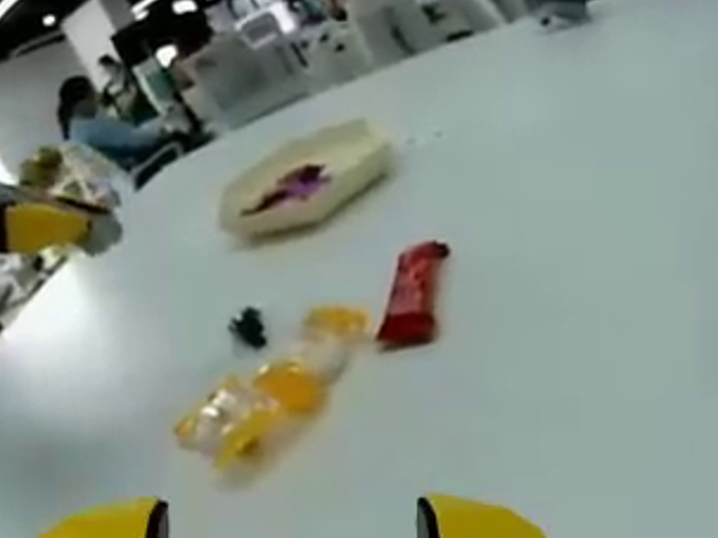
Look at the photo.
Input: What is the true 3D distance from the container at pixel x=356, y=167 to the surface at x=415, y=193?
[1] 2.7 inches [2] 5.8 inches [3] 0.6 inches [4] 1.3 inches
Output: [1] 2.7 inches
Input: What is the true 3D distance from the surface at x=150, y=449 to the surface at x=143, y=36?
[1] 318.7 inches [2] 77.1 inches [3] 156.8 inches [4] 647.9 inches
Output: [3] 156.8 inches
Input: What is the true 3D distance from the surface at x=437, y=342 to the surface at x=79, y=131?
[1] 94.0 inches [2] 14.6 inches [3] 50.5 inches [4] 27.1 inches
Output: [1] 94.0 inches
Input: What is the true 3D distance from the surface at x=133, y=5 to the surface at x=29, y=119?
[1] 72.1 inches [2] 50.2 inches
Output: [1] 72.1 inches
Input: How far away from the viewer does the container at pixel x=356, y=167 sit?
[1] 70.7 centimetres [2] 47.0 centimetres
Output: [2] 47.0 centimetres
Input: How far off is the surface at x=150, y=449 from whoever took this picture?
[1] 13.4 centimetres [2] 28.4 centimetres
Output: [2] 28.4 centimetres
